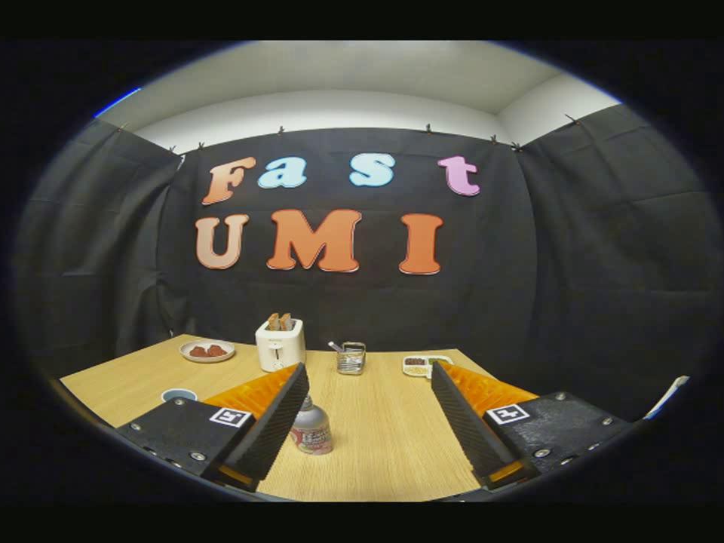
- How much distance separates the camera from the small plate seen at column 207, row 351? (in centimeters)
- 74.7 cm
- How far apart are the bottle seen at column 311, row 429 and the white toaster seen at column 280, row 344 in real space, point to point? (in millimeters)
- 408 mm
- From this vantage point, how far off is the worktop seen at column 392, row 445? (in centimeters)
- 35.8 cm
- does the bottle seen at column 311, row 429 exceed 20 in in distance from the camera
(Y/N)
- N
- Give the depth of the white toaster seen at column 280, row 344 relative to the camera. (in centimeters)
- 65.3 cm
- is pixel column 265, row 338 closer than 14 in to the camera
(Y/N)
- N
